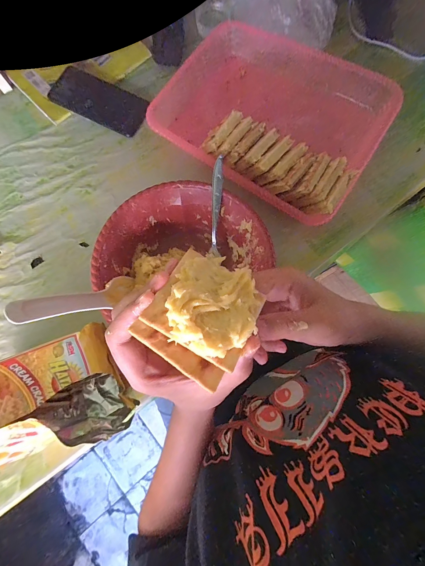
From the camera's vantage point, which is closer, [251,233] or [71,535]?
[251,233]

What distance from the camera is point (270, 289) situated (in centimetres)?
19.6

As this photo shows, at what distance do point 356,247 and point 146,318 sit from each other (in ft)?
1.974

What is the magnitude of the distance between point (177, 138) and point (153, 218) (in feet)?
0.435

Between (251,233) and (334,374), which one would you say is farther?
(251,233)

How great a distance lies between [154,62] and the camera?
1.472 ft

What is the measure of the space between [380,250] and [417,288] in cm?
11.0

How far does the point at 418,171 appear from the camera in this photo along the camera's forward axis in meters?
0.424

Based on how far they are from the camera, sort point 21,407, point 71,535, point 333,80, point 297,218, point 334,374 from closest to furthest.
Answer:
point 334,374
point 21,407
point 297,218
point 333,80
point 71,535

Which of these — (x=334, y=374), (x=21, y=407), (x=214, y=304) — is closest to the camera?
(x=214, y=304)

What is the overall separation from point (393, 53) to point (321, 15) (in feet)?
0.595

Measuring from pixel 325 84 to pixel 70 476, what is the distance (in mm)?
1411

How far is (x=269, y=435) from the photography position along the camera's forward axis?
0.228 m

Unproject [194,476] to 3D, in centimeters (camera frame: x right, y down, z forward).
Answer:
(-1.7, 18.1, 24.2)

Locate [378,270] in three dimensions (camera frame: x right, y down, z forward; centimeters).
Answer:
(38.6, -2.9, 60.1)

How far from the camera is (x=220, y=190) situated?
328mm

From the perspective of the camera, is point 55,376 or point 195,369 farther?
point 55,376

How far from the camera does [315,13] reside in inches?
15.30

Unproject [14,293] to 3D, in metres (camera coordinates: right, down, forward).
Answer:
(-0.281, 0.015, 0.368)

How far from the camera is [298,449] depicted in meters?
0.207

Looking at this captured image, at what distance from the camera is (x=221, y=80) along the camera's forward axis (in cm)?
44.8

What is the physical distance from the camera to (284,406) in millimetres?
243

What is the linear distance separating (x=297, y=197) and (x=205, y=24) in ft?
1.254
